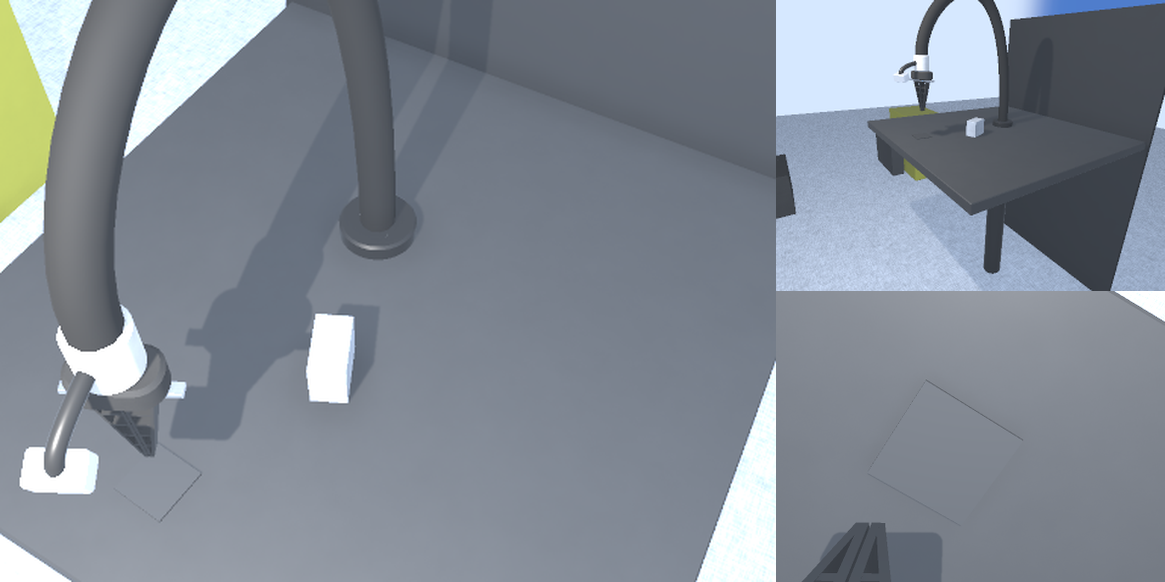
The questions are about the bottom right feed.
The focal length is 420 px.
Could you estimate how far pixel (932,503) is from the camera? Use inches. roughly 8.9in
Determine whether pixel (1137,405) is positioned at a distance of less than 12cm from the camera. no
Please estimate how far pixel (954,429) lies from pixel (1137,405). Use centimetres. roughly 9.3cm
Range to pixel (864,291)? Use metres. roughly 0.189m
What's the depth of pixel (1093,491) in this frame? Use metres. roughly 0.228m
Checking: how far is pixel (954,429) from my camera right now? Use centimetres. roughly 21.1cm
